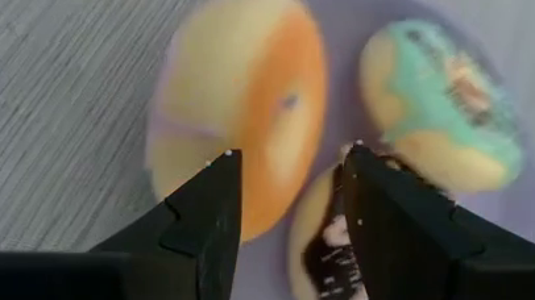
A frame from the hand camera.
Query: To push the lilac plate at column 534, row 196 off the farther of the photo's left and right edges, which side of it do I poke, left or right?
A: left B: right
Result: B
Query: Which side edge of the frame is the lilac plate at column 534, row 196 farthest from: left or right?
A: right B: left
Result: B
